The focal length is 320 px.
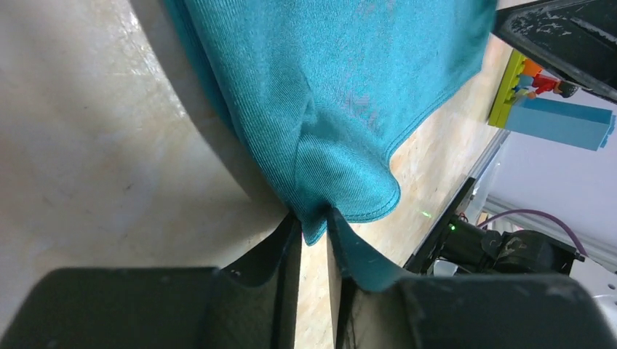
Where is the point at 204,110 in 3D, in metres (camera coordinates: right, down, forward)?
(-0.032, -0.019, 0.092)

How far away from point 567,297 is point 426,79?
0.188 meters

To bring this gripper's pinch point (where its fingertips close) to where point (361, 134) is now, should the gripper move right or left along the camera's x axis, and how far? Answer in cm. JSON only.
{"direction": "right", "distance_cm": 2.4}

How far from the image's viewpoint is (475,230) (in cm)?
43.2

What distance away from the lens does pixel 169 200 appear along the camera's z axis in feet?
0.312

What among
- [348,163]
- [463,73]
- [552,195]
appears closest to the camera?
[348,163]

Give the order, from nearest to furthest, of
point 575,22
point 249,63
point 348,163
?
point 249,63, point 348,163, point 575,22

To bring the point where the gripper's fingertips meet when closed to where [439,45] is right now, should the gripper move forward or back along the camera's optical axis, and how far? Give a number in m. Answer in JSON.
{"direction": "forward", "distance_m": 0.045}

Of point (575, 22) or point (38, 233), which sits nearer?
point (38, 233)

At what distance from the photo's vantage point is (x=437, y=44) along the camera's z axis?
0.629 ft

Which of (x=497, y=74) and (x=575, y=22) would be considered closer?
(x=575, y=22)

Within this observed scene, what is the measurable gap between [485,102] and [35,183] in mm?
410

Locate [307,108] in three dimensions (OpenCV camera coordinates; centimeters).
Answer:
(-0.2, -2.6, 12.2)

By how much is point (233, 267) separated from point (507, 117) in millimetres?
427

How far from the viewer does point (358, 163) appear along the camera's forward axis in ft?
0.479

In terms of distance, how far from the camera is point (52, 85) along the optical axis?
0.207ft

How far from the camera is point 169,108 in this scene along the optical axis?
0.084 meters

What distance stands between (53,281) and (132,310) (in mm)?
10

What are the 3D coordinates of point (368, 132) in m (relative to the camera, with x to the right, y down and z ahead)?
(0.029, -0.022, 0.167)

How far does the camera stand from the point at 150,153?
0.277 ft

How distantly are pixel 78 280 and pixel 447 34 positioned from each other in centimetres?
21.9

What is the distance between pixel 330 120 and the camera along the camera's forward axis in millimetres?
135

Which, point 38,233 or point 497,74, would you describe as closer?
point 38,233

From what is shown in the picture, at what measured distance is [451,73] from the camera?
0.226m

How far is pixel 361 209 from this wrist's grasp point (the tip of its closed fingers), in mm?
26

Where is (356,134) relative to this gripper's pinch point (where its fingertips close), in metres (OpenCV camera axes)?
(0.021, -0.039, 0.006)

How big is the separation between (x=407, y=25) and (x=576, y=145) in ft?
1.065
